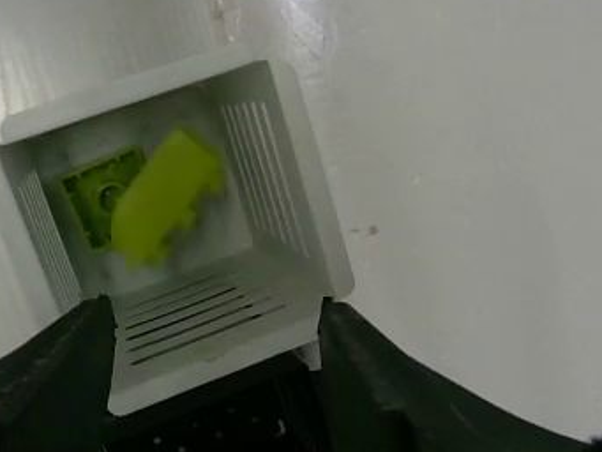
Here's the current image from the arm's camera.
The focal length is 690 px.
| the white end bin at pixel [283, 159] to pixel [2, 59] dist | 5.1 inches. |
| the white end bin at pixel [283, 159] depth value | 8.0 inches. |
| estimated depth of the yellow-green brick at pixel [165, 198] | 10.4 inches. |
